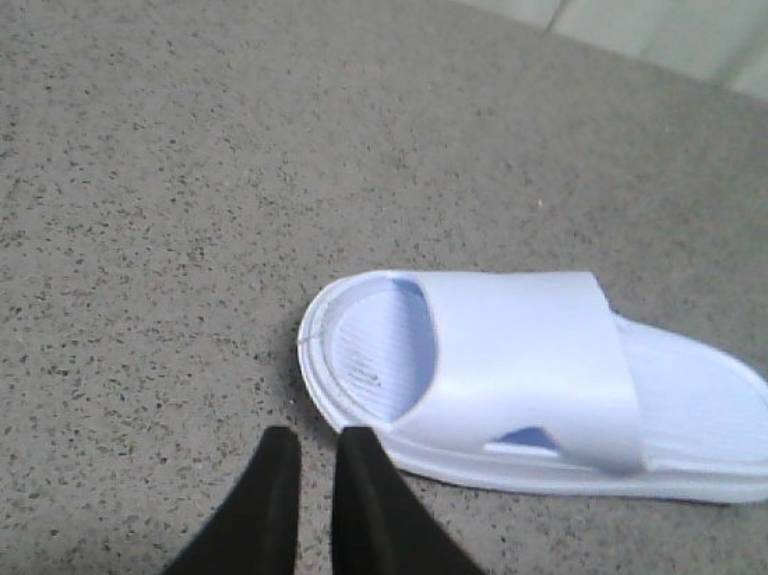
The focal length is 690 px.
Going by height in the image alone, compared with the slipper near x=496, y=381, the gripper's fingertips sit lower.
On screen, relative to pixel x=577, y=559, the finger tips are higher.
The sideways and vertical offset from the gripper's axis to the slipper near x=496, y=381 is 2.7 inches right and 2.1 inches down.
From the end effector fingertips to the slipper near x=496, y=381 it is 6.2 inches.
